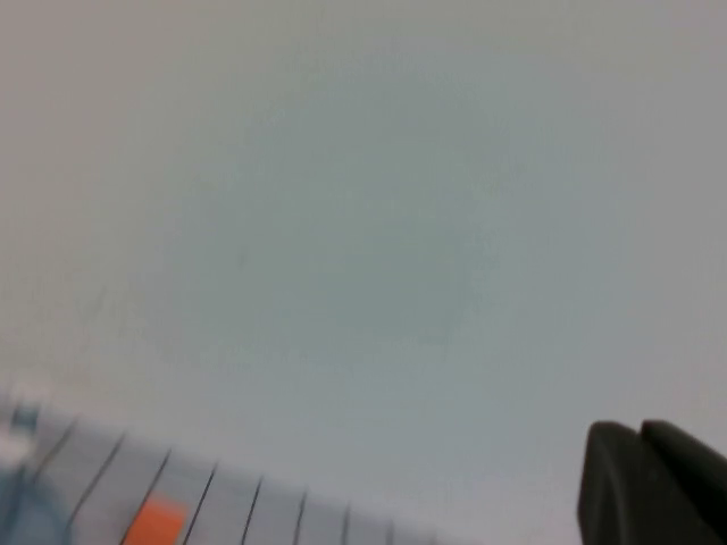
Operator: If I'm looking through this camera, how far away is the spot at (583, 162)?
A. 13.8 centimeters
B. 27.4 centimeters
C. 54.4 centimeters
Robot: C.
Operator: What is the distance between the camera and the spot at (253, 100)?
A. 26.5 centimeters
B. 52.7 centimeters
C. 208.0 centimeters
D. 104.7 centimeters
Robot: B.
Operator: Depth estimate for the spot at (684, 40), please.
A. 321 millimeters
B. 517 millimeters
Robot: B.
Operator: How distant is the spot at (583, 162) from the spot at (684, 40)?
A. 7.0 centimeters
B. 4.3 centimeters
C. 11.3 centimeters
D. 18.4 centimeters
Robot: C.
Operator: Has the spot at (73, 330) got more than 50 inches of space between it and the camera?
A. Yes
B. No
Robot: B.
